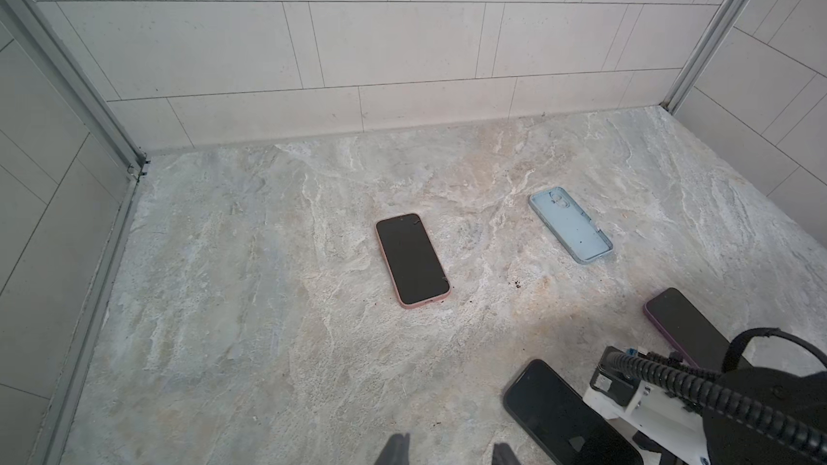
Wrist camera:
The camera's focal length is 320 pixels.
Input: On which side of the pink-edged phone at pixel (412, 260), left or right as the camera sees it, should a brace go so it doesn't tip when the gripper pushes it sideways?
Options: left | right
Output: left
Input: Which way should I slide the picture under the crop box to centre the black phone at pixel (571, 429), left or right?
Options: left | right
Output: left
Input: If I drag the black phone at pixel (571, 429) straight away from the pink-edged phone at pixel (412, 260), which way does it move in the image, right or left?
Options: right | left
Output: right
